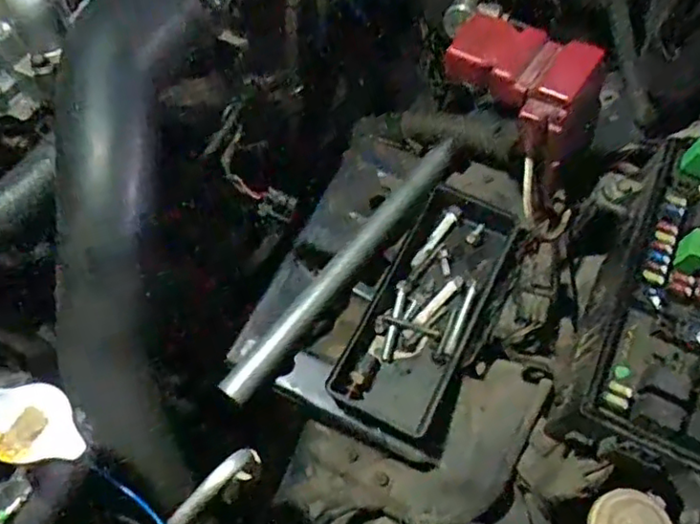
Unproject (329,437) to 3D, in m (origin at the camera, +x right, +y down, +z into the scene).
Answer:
(-0.019, 0.162, 0.588)

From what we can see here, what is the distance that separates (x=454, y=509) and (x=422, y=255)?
22.5cm

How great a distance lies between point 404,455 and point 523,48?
13.34 inches

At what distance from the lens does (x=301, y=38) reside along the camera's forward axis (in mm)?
578

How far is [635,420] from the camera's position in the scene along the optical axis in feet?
1.217

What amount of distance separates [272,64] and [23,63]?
20.6cm

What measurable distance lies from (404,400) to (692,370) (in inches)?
9.50

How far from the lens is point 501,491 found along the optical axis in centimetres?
50.8

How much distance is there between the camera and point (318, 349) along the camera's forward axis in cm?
59.5

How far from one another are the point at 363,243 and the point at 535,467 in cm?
23.8

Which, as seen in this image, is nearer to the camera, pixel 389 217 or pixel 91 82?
pixel 91 82

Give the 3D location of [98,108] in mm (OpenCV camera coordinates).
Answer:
(-172, -105, 434)

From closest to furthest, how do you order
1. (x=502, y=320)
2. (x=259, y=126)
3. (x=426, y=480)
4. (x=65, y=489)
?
(x=65, y=489) < (x=502, y=320) < (x=426, y=480) < (x=259, y=126)

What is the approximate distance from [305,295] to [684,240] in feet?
0.999

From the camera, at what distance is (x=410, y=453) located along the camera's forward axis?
541mm

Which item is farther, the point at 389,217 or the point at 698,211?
the point at 389,217

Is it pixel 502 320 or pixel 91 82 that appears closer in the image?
pixel 91 82

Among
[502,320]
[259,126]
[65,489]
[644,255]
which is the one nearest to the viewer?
[65,489]

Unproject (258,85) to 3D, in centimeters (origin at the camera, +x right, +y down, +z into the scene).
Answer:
(-8.5, -16.5, 59.4)

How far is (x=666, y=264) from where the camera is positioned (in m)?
0.405

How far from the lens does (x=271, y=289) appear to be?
60.2cm

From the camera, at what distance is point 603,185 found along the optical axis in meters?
0.487

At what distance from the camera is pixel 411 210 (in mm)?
602
